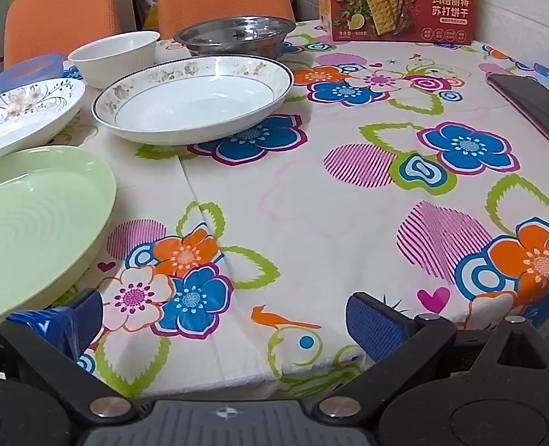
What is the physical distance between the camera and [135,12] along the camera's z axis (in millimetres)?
1124

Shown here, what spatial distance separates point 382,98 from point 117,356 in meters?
0.314

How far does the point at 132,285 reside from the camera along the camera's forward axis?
0.620ft

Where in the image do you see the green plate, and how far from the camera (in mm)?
(8,221), 229 mm

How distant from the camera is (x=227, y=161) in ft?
0.900

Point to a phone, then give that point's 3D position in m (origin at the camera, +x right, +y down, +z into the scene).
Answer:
[544,116], at (0.262, -0.095, 0.301)

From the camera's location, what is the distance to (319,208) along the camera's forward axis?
0.231m

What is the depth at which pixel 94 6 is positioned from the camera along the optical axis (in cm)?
82.2

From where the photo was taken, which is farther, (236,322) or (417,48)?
(417,48)

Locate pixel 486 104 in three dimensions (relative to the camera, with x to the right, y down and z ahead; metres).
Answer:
(0.218, -0.115, 0.343)

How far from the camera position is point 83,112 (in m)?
0.366

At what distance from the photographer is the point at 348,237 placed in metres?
0.211

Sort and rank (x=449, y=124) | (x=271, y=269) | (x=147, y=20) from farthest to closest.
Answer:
(x=147, y=20), (x=449, y=124), (x=271, y=269)

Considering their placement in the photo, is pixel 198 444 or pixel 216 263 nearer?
pixel 198 444

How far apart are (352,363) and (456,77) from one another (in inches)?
14.61

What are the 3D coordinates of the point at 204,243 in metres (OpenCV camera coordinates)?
(-0.038, 0.011, 0.211)

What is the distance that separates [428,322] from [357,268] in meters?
0.102

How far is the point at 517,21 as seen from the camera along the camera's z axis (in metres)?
0.423

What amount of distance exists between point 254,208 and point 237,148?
7.4 centimetres
